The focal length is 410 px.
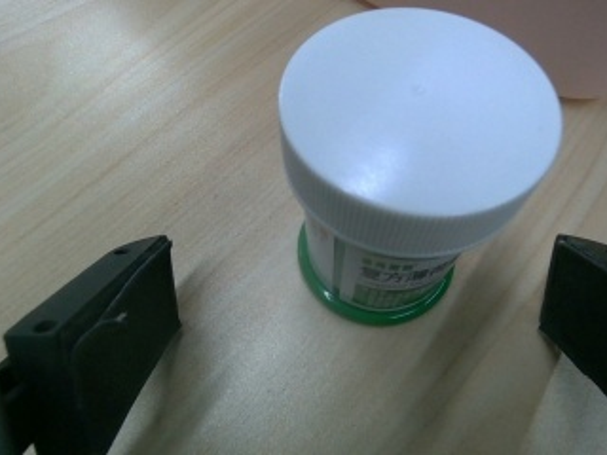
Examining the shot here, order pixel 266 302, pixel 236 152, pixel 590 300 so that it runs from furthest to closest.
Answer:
pixel 236 152 → pixel 266 302 → pixel 590 300

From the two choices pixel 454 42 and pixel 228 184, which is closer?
pixel 454 42

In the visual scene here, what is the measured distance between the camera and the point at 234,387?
0.092m

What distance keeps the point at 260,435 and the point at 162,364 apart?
2.7 cm

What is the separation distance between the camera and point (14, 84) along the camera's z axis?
0.451ft

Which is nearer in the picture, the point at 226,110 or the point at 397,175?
the point at 397,175

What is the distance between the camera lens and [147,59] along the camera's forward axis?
142 millimetres

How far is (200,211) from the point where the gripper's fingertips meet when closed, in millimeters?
44

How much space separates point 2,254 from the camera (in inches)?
4.29

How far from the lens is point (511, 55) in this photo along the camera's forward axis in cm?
6.2

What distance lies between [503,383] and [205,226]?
0.082 metres

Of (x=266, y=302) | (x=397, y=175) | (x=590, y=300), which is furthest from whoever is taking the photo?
(x=266, y=302)

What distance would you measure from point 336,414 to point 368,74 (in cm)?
7.0

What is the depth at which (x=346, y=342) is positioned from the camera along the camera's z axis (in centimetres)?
9.6

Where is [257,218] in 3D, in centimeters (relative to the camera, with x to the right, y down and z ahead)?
(-1.2, -0.2, 11.2)

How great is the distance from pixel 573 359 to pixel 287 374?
2.34 inches

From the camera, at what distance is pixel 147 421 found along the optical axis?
0.090 meters

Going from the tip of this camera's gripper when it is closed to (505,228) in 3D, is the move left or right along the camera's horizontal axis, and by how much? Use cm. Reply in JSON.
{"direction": "right", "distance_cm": 4.1}

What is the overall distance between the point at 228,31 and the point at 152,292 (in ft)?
0.357

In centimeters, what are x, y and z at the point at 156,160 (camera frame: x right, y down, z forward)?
(-4.3, -2.0, 12.2)

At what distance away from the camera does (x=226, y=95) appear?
5.25 inches

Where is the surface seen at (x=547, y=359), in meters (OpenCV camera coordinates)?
(0.057, 0.031, 0.093)

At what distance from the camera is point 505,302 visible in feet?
0.327

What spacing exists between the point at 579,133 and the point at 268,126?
0.096 metres

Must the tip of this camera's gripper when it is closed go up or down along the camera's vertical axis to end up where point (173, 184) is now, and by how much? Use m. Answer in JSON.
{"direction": "up", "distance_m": 0.020}

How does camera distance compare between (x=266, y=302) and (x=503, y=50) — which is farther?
(x=266, y=302)

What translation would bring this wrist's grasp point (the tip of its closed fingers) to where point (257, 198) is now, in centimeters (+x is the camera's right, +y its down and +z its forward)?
(-2.7, -1.6, 0.2)
